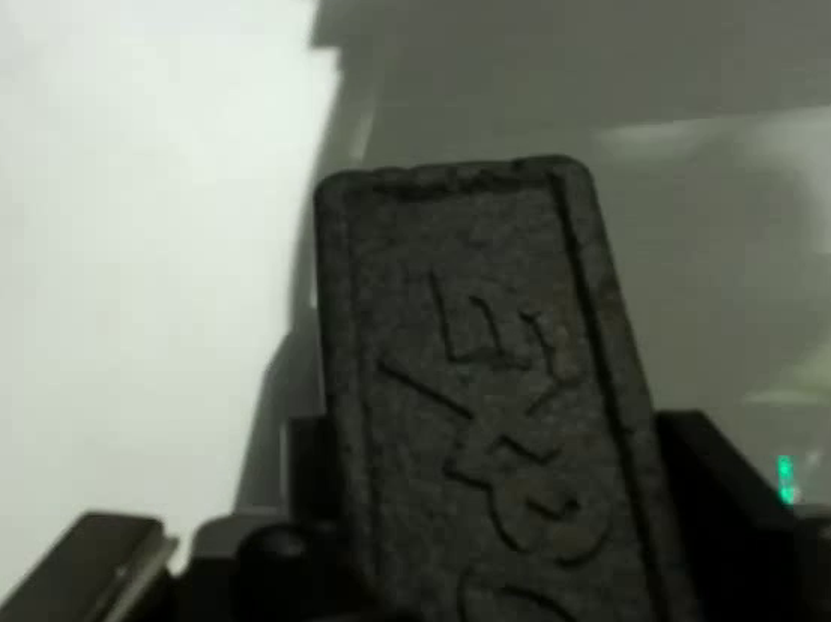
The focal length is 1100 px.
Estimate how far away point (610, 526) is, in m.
0.149
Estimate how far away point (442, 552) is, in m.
0.148
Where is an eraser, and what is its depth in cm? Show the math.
Location: (486, 416)
Endpoints: (341, 496), (652, 413)
Span in the image = √((652 - 341)² + (496 - 413)²) = 322 px
Physical span ≈ 4.6 cm
Depth = focal length × physical span / span in the image = 1100 × 4.6 / 322 = 15.7 cm
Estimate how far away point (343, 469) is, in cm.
14.7
